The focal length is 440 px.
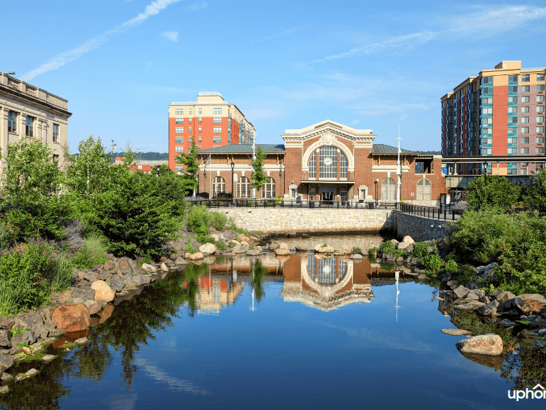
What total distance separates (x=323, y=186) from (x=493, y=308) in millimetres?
49287

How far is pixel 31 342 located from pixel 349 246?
3010 centimetres

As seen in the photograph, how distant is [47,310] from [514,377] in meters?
15.0

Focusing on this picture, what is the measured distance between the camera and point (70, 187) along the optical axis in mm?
32579

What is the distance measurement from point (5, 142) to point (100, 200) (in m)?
16.4

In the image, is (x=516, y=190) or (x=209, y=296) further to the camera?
(x=516, y=190)

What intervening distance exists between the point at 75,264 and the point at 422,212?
3254 cm

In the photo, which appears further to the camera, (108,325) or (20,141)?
(20,141)

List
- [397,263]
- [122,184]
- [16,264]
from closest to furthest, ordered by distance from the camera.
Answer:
[16,264], [122,184], [397,263]

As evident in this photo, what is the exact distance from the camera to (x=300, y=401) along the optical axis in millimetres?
10834

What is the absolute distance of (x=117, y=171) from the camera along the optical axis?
3102 cm

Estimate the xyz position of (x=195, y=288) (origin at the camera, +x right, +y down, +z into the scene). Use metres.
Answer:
(-4.03, 4.32, 23.15)

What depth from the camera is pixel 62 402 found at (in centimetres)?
1063

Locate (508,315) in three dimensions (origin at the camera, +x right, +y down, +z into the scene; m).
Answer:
(9.17, 4.29, 17.24)

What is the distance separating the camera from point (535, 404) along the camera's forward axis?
1075 cm

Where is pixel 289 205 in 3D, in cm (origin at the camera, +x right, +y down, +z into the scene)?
(187, 4, 5153)

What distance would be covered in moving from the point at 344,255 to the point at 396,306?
14919 mm

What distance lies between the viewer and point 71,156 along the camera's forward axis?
3252cm

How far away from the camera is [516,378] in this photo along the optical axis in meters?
12.0

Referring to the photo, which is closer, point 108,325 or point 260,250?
point 108,325

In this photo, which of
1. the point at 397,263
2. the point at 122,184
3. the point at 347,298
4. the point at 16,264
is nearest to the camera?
the point at 16,264

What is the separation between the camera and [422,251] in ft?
95.8

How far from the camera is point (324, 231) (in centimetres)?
5061
